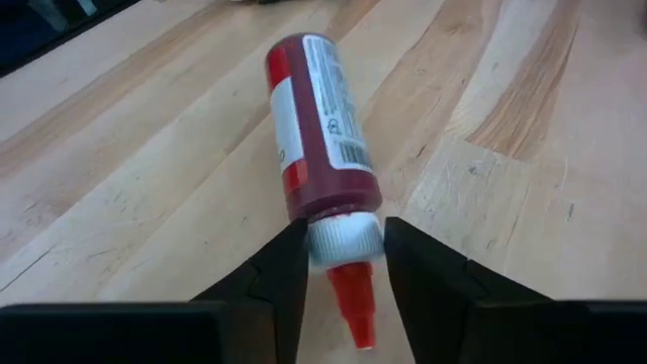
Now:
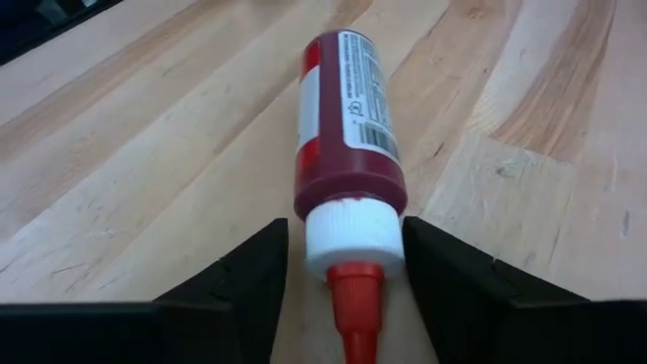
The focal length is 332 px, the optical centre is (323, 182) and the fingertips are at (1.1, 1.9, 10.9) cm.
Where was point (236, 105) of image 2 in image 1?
[243, 108]
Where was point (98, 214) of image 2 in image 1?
[125, 206]
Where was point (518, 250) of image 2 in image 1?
[482, 237]
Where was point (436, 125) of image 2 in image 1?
[419, 130]
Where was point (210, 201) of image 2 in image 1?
[224, 195]
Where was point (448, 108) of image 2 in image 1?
[429, 115]
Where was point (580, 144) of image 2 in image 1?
[539, 147]
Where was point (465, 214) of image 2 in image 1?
[441, 207]
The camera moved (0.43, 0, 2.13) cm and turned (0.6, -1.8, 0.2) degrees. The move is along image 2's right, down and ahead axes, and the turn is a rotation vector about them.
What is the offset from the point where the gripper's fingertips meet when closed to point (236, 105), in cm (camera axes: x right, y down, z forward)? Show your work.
Match in image 1: (243, 108)
Lens distortion: small
With the camera's turn undone = (243, 108) rotated by (-0.6, 1.8, -0.2) degrees = (254, 112)
Parallax in x = 254 − 236 = 18 px
Pixels from centre = 254 − 323 = -69 px
Depth = (focal length × move right − pixels from centre × move ahead) ÷ parallax = (332 × 0.43 − (-69) × 2.13) ÷ 18 = (142.76 − (-146.97)) ÷ 18 = 289.73 ÷ 18 = 16.1 cm
Right of the camera = (x − centre x) × depth ÷ focal length = (236 − 323) × 16.1 ÷ 332 = -4.2 cm
Down from the camera = (y − centre y) × depth ÷ focal length = (105 − 182) × 16.1 ÷ 332 = -3.7 cm
From the fingertips = (right, down, depth) − fingertips = (-4.2, -3.7, 16.1) − (1.1, 1.9, 10.9) = (-5.3, -5.6, 5.2) cm
Would the fingertips close on that exact spot? no
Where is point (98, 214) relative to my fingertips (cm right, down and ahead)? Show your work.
Match in image 1: (125, 206)
Lens distortion: small
With the camera's turn undone = (125, 206) rotated by (-0.6, 1.8, -0.2) degrees = (139, 210)
Parallax in x = 139 − 98 = 41 px
Pixels from centre = 139 − 323 = -184 px
Depth = (focal length × move right − pixels from centre × move ahead) ÷ parallax = (332 × 0.43 − (-184) × 2.13) ÷ 41 = (142.76 − (-391.92)) ÷ 41 = 534.68 ÷ 41 = 13.0 cm
Right of the camera = (x − centre x) × depth ÷ focal length = (98 − 323) × 13.0 ÷ 332 = -8.8 cm
Down from the camera = (y − centre y) × depth ÷ focal length = (214 − 182) × 13.0 ÷ 332 = 1.3 cm
From the fingertips = (right, down, depth) − fingertips = (-8.8, 1.3, 13.0) − (1.1, 1.9, 10.9) = (-9.9, -0.6, 2.1) cm
Would the fingertips close on that exact spot? no
